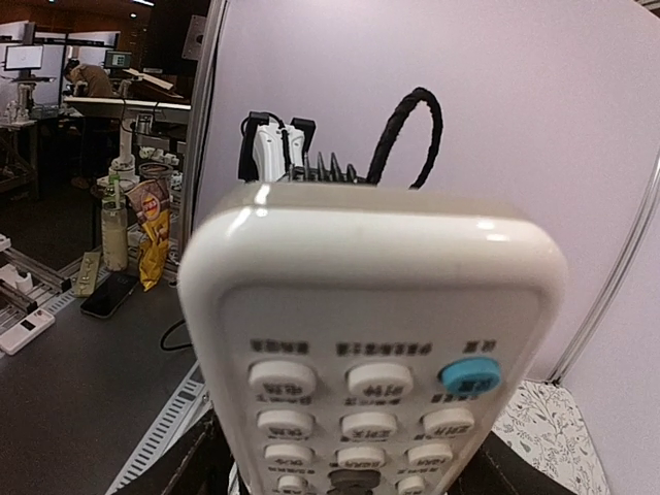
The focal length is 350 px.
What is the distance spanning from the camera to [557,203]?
64.1cm

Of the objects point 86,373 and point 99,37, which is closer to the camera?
point 86,373

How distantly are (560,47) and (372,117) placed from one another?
422 mm

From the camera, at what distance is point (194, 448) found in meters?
0.070

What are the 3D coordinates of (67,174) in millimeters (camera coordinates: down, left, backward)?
(-759, 2844, -3003)

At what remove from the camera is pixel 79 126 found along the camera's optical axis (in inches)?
110.39

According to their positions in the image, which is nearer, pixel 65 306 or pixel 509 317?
pixel 509 317

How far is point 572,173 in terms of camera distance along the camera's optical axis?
0.611 metres

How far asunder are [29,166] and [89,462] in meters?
3.445

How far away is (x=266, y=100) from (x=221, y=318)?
695 millimetres

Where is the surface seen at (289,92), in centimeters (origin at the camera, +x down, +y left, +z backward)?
(-30.3, 8.3, -64.9)

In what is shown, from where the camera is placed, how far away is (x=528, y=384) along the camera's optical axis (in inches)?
28.58

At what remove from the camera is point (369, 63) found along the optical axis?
60.6 cm

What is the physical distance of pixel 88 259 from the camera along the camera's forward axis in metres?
0.751

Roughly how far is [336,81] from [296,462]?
0.670 meters

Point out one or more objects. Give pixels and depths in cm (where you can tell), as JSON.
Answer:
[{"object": "cream remote control", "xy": [371, 309], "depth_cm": 4.5}, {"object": "dim workshop", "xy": [81, 155], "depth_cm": 278.1}, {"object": "looped braided cable", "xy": [390, 134]}, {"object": "lilac wall", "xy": [516, 103], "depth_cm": 58.4}]

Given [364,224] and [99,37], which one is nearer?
[364,224]

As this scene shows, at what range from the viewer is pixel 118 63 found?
10.190 ft
